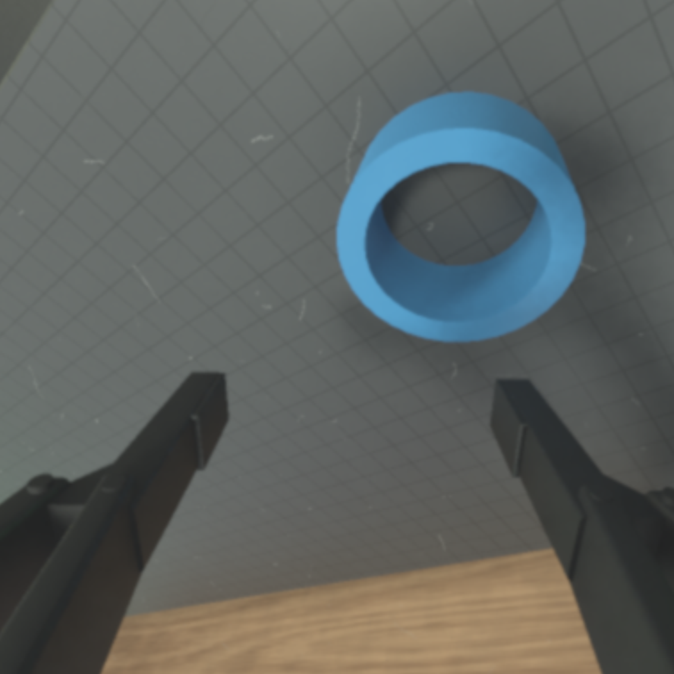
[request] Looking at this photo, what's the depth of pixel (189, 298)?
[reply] 31.2 cm.
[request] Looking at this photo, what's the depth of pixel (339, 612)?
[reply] 76.5 cm.
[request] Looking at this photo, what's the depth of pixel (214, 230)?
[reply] 27.3 cm.
